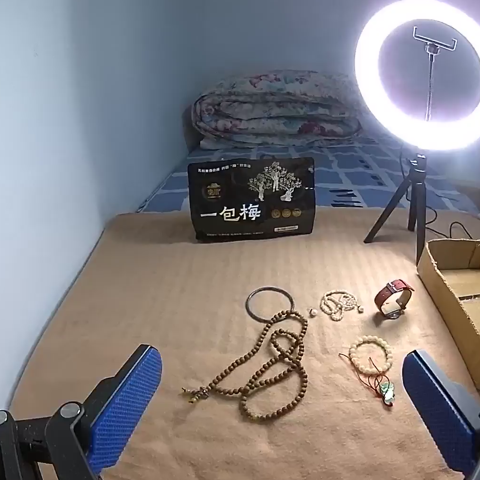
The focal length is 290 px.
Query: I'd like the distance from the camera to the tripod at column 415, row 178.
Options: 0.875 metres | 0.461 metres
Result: 0.461 metres
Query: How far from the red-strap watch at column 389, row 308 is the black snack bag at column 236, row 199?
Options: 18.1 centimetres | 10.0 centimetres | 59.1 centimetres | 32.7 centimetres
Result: 32.7 centimetres
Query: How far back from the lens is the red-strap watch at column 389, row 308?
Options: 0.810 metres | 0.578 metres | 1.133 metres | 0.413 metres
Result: 0.413 metres
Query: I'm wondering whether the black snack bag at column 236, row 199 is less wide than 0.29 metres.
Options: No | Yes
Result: Yes
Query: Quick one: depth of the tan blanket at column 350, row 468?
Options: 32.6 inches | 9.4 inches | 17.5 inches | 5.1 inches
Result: 9.4 inches
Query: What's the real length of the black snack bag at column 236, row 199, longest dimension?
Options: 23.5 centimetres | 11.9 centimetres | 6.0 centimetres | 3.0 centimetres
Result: 23.5 centimetres
